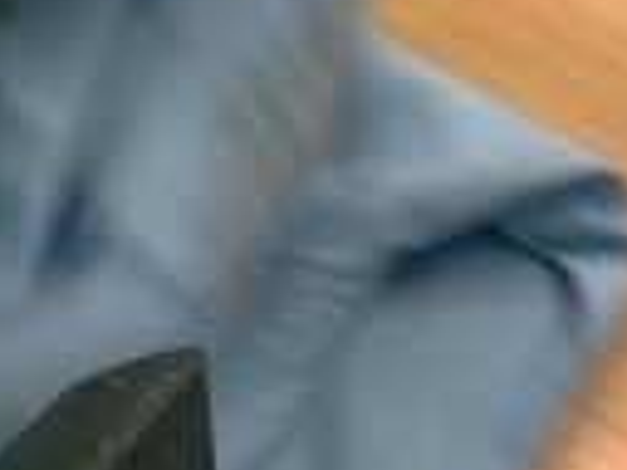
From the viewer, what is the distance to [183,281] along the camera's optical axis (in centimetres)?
15.2

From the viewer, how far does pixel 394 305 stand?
16.5cm

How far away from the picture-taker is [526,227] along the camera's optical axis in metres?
0.165

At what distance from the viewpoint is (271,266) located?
159 millimetres

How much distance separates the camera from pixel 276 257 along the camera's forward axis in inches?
6.28

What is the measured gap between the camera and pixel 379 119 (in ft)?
0.567

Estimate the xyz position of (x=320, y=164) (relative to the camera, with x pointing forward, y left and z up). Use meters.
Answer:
(0.160, -0.002, 0.010)

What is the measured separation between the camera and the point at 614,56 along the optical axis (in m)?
0.193

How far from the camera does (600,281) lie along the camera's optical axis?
15.8 cm

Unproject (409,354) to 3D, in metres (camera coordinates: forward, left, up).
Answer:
(0.160, -0.015, -0.018)

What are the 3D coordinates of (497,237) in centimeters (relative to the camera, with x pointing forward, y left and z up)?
(16.7, -2.9, 0.0)

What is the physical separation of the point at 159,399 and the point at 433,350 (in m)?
0.087

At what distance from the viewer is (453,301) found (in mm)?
164
